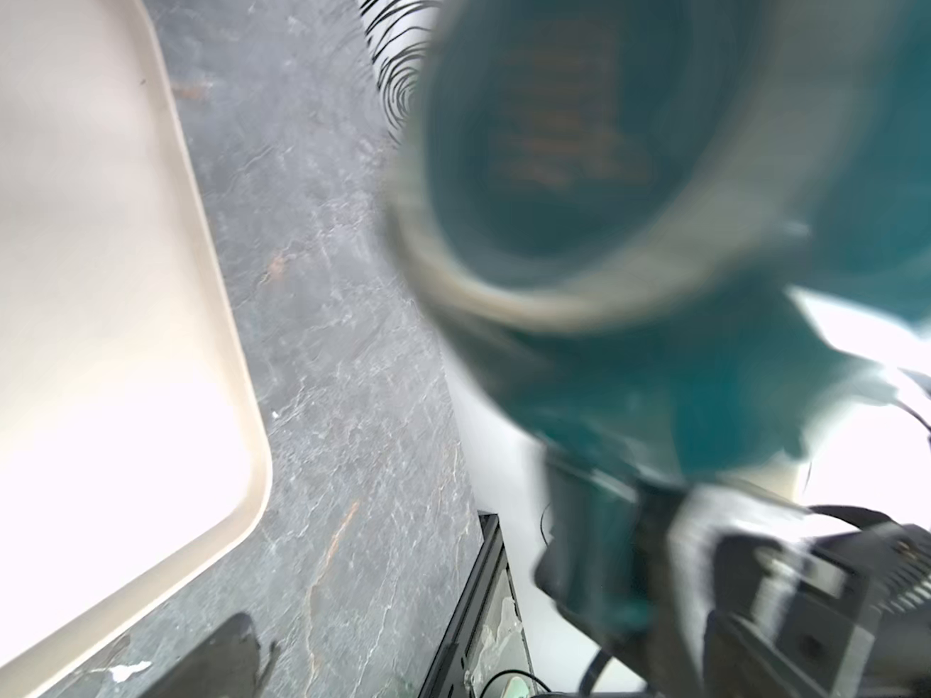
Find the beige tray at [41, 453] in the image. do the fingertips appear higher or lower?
Lower
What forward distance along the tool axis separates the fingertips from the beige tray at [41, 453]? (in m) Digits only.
0.077
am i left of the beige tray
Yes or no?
No
